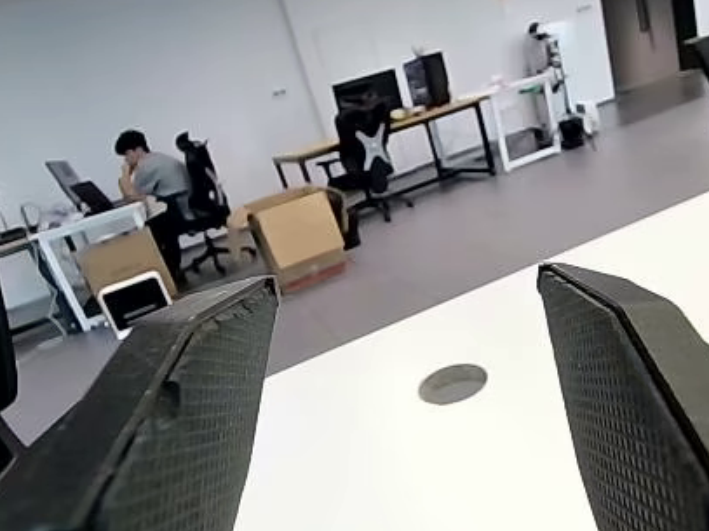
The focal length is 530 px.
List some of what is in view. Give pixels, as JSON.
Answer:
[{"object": "round cable grommet", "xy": [453, 385]}]

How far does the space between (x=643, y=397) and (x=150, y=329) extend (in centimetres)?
6.3

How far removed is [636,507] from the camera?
64 millimetres

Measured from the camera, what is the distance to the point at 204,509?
0.228ft

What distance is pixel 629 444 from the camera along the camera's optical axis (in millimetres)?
65

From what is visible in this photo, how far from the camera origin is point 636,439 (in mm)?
63

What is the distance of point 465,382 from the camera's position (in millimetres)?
425

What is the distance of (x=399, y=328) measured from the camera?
0.549 meters

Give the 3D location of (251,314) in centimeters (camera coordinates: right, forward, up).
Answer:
(-1.8, 9.2, -0.8)

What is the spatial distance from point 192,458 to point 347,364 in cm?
44.9

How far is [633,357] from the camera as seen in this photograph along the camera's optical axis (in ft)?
0.209

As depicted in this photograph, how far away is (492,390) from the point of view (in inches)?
15.91

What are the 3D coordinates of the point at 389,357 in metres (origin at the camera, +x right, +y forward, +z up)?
(0.034, 0.499, -0.088)
